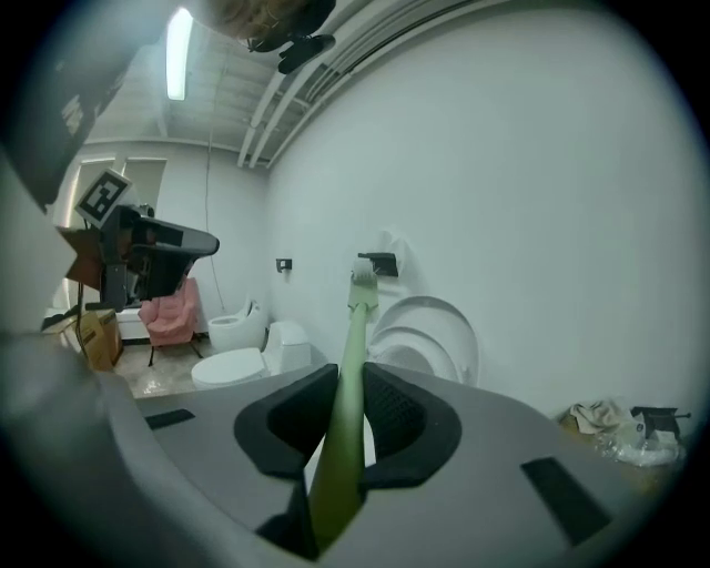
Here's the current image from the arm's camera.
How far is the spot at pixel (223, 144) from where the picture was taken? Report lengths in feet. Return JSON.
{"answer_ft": 5.3}

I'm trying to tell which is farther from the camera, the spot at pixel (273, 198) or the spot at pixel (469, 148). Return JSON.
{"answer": "spot at pixel (273, 198)"}

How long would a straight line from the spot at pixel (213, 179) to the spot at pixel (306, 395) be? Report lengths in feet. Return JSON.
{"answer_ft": 9.7}

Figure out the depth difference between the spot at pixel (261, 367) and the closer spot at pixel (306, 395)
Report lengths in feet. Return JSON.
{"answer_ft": 2.5}

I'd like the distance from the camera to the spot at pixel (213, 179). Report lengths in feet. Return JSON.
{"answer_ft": 5.7}

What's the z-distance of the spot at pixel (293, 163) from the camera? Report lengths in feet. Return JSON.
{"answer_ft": 5.0}

